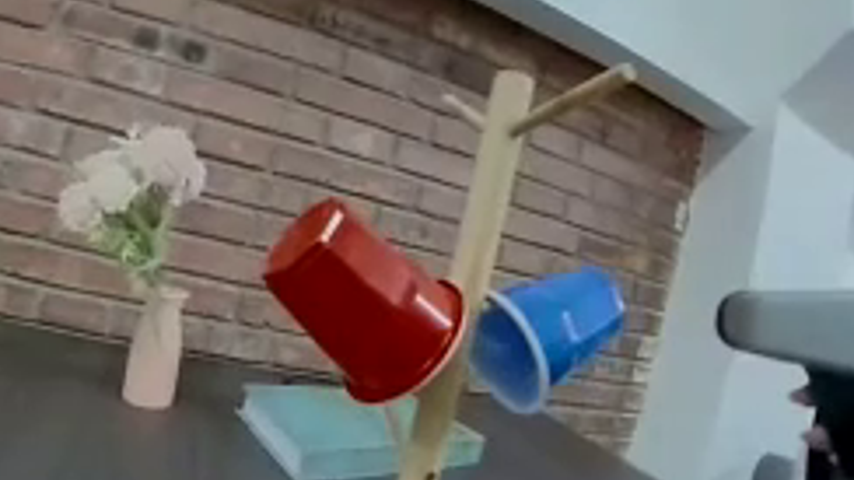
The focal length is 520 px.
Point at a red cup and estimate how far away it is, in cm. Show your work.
Pixel: (390, 324)
Endpoints: (320, 343), (404, 258)
Apparent size = √((404 − 320)² + (343 − 258)²) = 120 px
Real size ≈ 5.2 cm
Distance from the camera = focal length × real size ÷ apparent size = 520 × 5.2 ÷ 120 = 22.5 cm
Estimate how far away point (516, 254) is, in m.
0.951
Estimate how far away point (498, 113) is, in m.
0.262
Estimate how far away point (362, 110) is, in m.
0.828
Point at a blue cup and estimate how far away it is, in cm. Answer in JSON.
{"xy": [544, 331], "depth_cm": 26.2}
